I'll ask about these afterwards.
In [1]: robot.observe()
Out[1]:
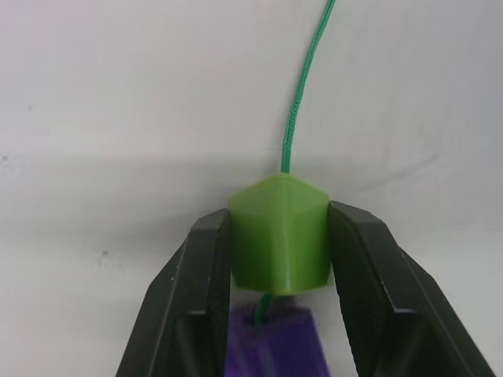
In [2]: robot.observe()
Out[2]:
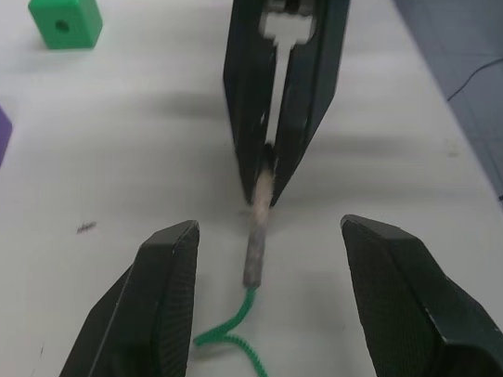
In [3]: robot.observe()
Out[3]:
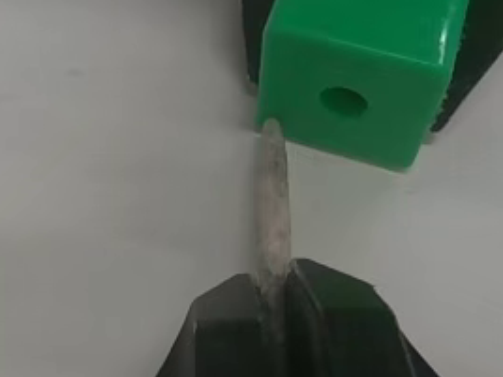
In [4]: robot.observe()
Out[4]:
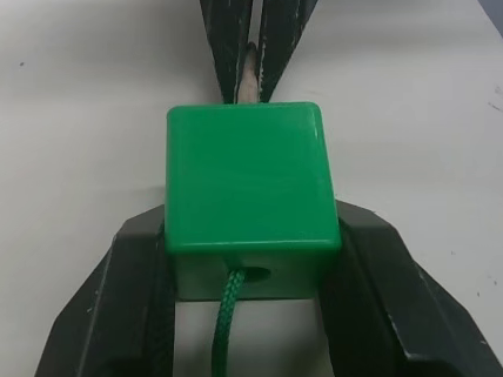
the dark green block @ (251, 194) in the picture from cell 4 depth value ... 7.7 cm
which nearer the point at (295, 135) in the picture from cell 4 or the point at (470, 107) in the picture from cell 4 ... the point at (295, 135) in the picture from cell 4
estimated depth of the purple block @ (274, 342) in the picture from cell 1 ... 9.3 cm
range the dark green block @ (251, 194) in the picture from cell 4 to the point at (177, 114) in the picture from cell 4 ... 2.1 cm
